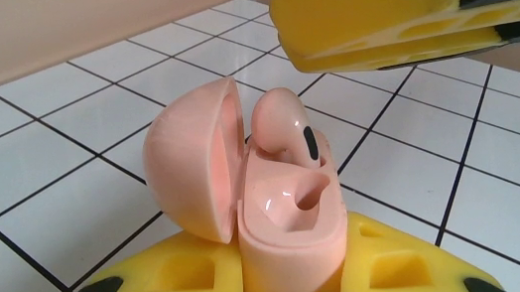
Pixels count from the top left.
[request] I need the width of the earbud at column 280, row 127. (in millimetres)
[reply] 13 mm
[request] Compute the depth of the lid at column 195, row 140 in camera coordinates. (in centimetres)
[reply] 6.6 cm
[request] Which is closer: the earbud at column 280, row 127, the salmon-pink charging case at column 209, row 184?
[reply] the salmon-pink charging case
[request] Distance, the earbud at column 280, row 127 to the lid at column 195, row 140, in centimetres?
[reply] 2.5 cm
